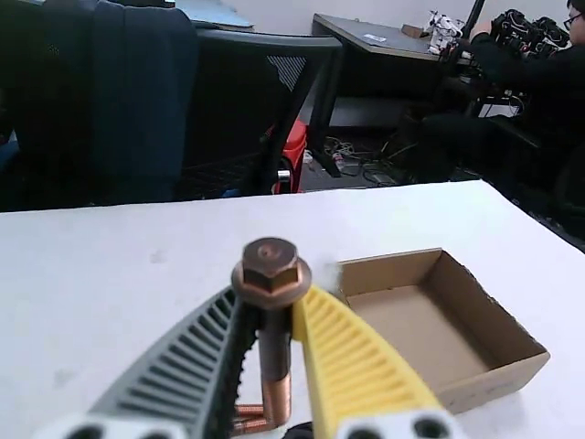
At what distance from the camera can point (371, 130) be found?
2.756 meters

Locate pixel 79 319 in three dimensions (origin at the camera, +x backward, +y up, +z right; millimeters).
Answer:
(-427, -102, -222)

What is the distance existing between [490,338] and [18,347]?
0.490 m

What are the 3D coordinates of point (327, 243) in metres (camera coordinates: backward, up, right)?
(-0.625, -0.035, 0.051)

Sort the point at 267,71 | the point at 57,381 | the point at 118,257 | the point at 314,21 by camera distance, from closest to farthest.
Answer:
1. the point at 57,381
2. the point at 118,257
3. the point at 267,71
4. the point at 314,21

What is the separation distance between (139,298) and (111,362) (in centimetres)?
8.9

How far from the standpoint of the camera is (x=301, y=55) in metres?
0.750

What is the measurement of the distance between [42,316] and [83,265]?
8.6cm

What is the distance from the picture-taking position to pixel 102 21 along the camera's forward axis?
54.9cm

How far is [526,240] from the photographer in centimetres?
74.8

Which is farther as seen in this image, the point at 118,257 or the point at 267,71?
the point at 267,71

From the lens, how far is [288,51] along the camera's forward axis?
73.0cm

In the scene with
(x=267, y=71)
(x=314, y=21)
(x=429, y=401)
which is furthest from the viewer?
(x=314, y=21)

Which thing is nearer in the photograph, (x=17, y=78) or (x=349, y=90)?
(x=17, y=78)

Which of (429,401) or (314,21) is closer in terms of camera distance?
(429,401)

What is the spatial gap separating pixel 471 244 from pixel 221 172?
0.490m

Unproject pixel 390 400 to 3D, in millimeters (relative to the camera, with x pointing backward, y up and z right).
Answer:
(-86, -37, 20)

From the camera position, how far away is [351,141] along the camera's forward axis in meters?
2.760

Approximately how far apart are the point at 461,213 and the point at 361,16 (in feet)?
6.728

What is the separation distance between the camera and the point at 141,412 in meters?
0.082

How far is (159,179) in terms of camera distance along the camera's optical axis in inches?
26.50

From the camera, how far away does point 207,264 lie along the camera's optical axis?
0.531m
